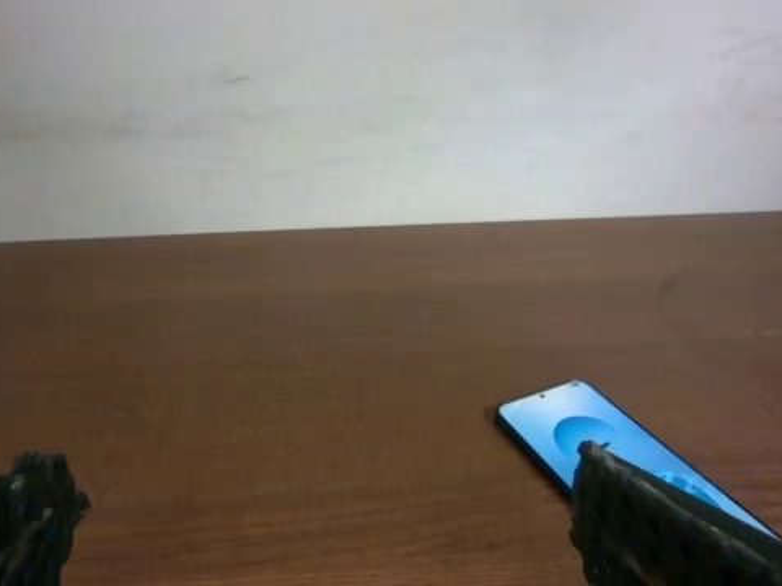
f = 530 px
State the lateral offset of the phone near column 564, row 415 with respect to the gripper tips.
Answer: Best guess: 15.2 cm right.
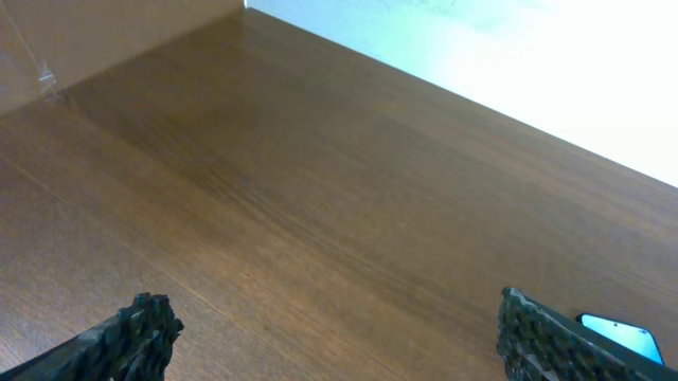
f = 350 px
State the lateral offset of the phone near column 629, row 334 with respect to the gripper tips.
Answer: Best guess: 29.6 cm right.
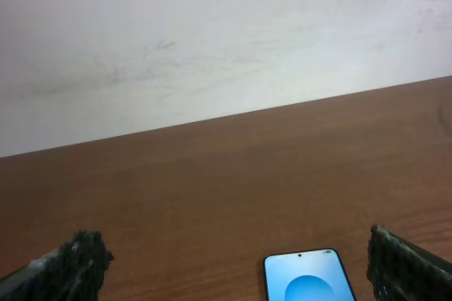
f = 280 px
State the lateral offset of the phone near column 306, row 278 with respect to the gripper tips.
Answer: Best guess: 6.3 cm right.
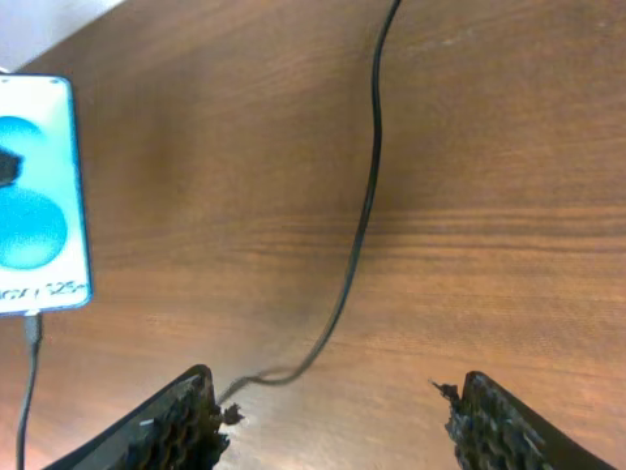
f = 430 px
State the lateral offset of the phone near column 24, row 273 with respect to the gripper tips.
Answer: Best guess: 21.2 cm left.
